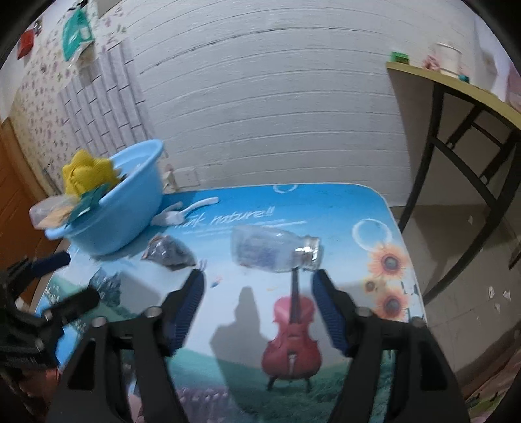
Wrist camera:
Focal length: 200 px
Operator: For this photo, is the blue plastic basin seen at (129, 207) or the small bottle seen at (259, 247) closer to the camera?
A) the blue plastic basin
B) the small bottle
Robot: B
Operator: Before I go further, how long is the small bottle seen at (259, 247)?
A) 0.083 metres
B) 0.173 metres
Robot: A
